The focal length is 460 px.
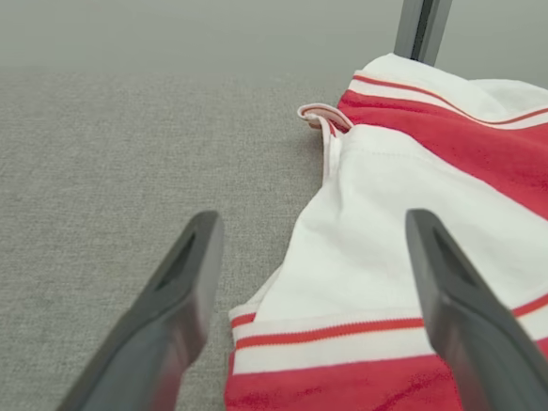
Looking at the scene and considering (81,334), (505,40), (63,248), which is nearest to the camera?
(81,334)

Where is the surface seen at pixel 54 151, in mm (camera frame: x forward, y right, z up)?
(268, -121, 30)

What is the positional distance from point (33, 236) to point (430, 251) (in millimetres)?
186

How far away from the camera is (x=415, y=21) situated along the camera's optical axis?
664 millimetres

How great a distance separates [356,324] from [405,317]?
0.02 meters

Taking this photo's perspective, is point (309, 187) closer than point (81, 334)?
No

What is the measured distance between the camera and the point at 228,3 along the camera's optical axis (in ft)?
2.13

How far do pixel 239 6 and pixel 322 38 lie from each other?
129 millimetres

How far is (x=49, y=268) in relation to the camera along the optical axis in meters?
0.20

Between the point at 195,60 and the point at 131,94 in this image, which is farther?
the point at 195,60

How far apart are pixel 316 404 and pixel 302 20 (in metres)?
0.62

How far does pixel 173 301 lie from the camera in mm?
82

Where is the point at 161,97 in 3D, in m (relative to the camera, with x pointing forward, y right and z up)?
(0.336, -0.080, 0.077)

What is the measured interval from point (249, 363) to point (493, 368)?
0.309 ft

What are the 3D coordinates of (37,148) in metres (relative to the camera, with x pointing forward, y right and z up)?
(0.272, -0.132, 0.033)

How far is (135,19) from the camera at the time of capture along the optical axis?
66.3 centimetres

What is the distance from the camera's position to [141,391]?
2.70 inches

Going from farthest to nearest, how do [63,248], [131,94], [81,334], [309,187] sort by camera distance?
[131,94] > [309,187] > [63,248] > [81,334]

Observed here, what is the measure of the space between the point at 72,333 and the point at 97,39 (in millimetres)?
608

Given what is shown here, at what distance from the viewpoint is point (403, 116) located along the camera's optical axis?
0.871 feet

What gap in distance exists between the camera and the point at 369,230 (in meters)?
0.19

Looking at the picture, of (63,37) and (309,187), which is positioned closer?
(309,187)

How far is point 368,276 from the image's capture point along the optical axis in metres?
0.18
